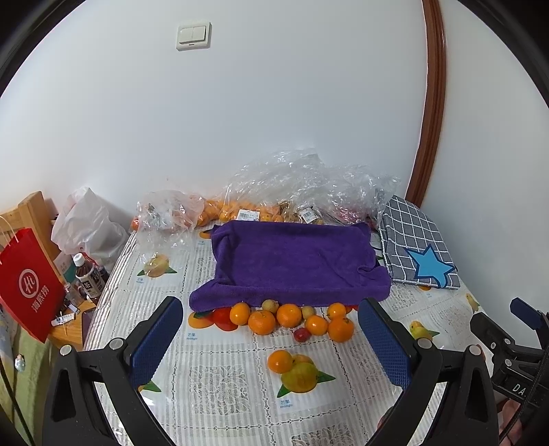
The bottle located at <92, 273> sits 0.36 m from the camera.
The round orange located at <261, 323> sits 0.29 m from the camera.
The purple towel sits 0.44 m from the camera.
The blue star sits 0.43 m from the camera.
A grasp on the round orange located at <261, 323> requires a jaw opening of about 0.04 m.
